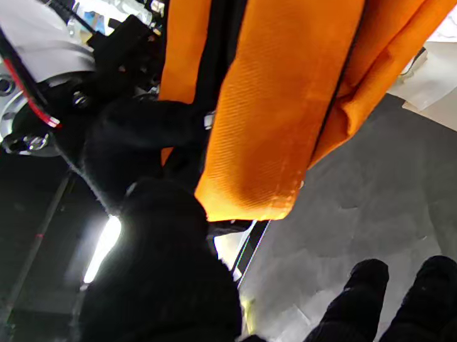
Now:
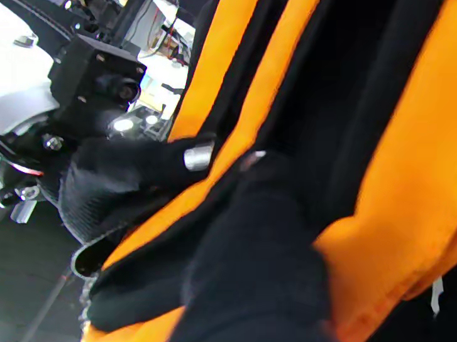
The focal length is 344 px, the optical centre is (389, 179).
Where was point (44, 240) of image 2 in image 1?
[10, 199]
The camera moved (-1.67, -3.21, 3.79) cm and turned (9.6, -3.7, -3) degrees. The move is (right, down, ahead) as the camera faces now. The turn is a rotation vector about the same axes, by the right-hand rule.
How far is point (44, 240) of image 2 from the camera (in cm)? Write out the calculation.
Match in image 1: (10, 199)
Lens distortion: too large to triangulate
Depth ~ 298.6 cm
